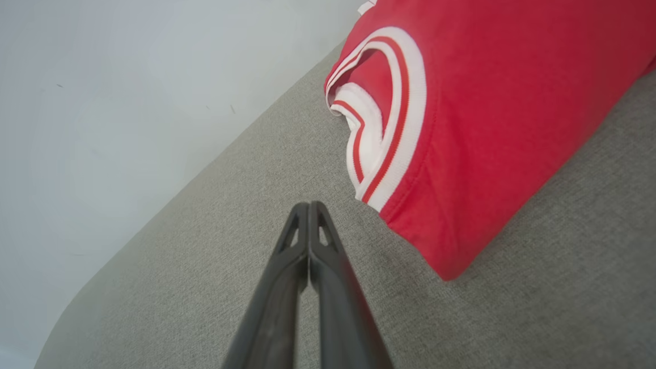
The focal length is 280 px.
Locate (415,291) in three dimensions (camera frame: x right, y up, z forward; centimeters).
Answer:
(4.2, -5.2, 13.3)

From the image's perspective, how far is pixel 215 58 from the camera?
48.3cm

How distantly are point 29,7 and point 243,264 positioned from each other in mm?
520

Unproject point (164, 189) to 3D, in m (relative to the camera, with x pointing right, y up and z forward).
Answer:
(-0.363, -0.010, 0.608)

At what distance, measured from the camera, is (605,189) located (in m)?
0.118

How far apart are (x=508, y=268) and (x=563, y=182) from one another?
0.158ft

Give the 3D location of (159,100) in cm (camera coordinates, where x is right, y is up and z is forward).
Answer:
(-30.4, 15.2, 50.2)

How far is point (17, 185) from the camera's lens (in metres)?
0.532

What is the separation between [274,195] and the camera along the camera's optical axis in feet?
0.785

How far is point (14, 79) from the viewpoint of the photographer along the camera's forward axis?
16.97 inches

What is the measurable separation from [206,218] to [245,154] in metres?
0.092

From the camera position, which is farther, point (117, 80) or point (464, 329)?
point (117, 80)

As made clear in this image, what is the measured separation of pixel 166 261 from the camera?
28.6 cm

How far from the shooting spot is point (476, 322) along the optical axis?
4.50 inches

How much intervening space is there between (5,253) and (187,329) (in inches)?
32.04

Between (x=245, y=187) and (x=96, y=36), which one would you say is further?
(x=96, y=36)

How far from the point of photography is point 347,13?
1.577 ft

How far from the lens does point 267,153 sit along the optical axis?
0.992 ft

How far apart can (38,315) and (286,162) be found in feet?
3.604

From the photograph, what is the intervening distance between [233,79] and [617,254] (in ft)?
1.760

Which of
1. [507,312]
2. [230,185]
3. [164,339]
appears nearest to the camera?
[507,312]

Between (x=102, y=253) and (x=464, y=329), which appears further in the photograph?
(x=102, y=253)

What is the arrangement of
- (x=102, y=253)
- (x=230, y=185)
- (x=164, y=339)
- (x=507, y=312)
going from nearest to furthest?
(x=507, y=312), (x=164, y=339), (x=230, y=185), (x=102, y=253)
